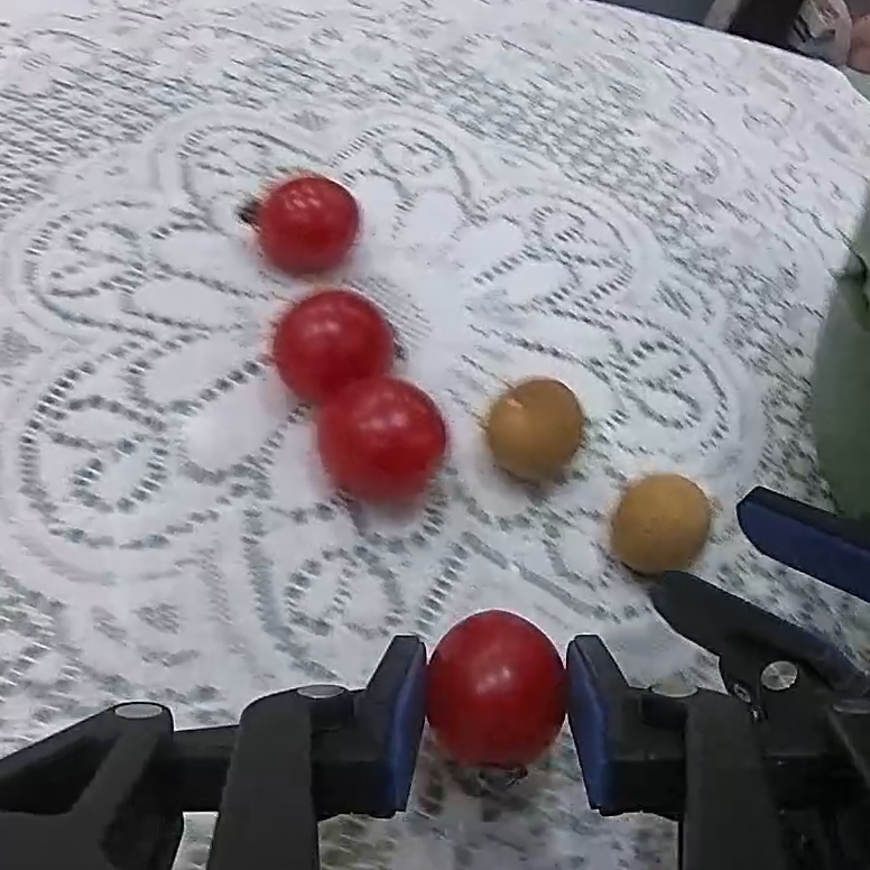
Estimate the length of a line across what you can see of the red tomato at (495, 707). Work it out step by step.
Physical size ≈ 3.1 cm
Edge pixels: (492, 777), (500, 610)
Size in pixels = √((500 − 492)² + (777 − 610)²) = 167 px
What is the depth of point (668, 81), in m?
0.447
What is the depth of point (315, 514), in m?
0.201
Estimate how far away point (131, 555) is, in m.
0.179
